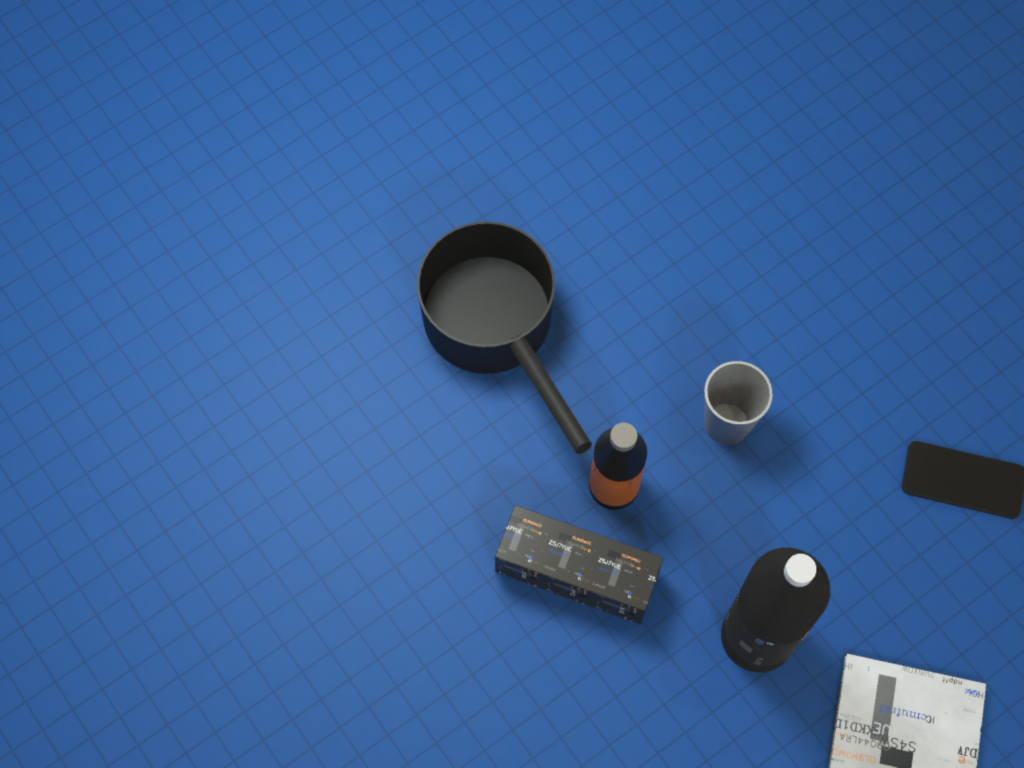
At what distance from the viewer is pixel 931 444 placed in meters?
2.021

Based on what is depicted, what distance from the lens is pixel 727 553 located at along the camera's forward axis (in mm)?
1977

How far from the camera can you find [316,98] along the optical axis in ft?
7.246

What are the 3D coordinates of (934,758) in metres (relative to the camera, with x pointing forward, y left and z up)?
(1.877, -0.487, -0.432)

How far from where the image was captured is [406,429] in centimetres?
203.5

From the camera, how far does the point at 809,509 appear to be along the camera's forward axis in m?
1.998

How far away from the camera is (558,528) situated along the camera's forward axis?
6.284 feet

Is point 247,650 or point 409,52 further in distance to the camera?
point 409,52

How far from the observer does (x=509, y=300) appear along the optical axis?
2.095 meters

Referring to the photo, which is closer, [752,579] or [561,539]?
[752,579]

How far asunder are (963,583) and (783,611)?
1.238 ft

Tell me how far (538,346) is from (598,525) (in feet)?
0.797

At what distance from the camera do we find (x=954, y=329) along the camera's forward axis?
2.086 metres

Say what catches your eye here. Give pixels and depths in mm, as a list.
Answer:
- box (577, 564): 1899 mm
- pot (493, 307): 2092 mm

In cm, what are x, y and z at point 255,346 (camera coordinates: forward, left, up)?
(207.6, 32.7, 4.8)

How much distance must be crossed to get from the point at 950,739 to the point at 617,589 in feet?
1.386

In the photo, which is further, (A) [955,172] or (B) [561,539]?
(A) [955,172]

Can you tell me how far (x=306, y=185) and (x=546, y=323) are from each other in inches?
15.38
